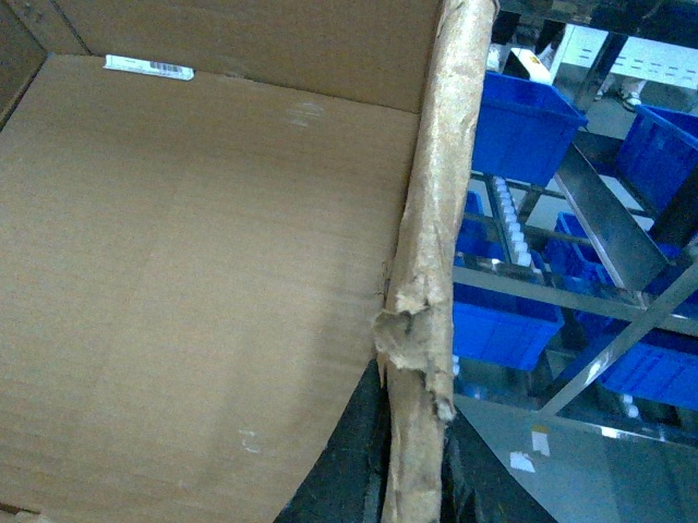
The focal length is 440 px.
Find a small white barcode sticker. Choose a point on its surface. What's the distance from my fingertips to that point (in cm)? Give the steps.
Where the fingertips would meet: at (395, 368), depth ≈ 10.1 cm
Small white barcode sticker: at (149, 69), depth ≈ 31.5 cm
Ahead = object depth − fingertip depth = 31.5 − 10.1 = 21.4 cm
Right of the fingertips ≈ -15.9 cm
Down from the fingertips ≈ -16.8 cm
Straight-line distance = √(ahead² + right² + down²) = √(21.4² + (-15.9)² + (-16.8)²) = 31.5 cm
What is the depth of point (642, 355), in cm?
86.7
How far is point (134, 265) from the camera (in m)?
0.264
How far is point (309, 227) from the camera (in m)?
0.275
